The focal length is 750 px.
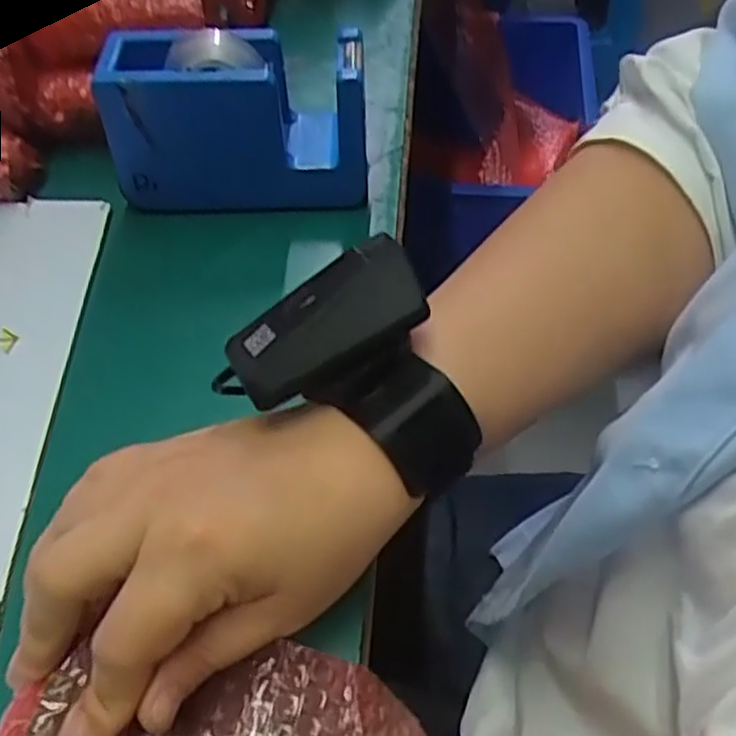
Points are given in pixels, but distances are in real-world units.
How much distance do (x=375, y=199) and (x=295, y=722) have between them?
0.885 ft

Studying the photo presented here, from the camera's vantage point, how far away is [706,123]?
29.2 centimetres

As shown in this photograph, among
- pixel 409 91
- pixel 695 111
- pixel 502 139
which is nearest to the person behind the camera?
pixel 695 111

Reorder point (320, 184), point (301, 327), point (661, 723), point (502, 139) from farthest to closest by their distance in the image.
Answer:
1. point (502, 139)
2. point (320, 184)
3. point (301, 327)
4. point (661, 723)

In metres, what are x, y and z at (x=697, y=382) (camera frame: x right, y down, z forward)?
(0.083, 0.004, 0.187)

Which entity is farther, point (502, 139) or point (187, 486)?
point (502, 139)

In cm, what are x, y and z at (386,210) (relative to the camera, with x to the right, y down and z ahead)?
(1.0, -8.7, 41.0)

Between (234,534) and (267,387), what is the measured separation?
5.3cm

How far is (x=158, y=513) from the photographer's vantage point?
22.8cm

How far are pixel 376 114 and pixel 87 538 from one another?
1.038ft

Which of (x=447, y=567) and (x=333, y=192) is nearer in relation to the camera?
(x=333, y=192)

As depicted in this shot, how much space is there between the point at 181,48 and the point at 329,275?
178 mm

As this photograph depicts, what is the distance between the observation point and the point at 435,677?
1.668ft

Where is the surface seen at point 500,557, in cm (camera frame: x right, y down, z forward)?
(8.7, 12.4, 48.7)

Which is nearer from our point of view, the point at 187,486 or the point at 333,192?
the point at 187,486

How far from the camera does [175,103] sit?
358 mm

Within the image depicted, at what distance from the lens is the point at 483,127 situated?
1107mm

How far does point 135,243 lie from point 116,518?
218 mm

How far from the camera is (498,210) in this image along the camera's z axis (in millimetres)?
967

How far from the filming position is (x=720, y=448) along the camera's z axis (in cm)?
17.7

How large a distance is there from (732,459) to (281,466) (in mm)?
135

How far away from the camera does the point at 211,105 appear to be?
359mm

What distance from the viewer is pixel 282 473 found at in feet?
0.80
